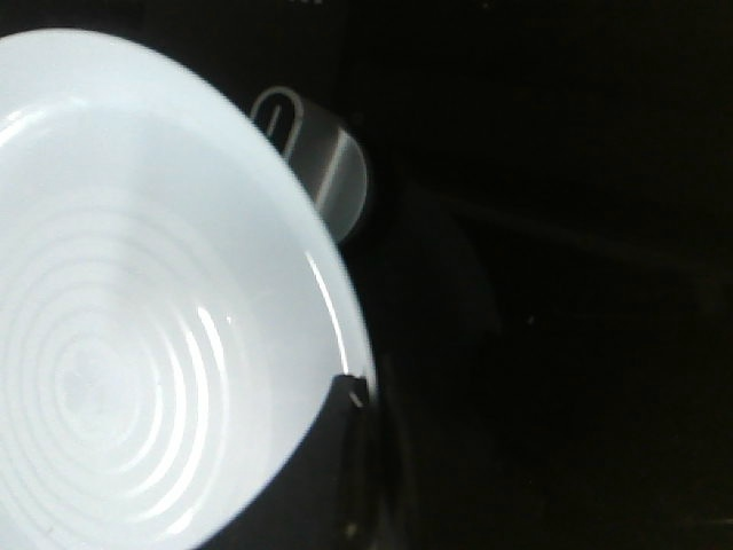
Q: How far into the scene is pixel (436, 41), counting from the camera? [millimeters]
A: 171
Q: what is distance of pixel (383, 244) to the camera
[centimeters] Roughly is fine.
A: 17
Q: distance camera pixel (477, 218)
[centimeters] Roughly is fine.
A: 16
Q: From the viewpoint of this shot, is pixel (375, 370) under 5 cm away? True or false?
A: False.
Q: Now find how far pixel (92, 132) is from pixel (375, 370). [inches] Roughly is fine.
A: 4
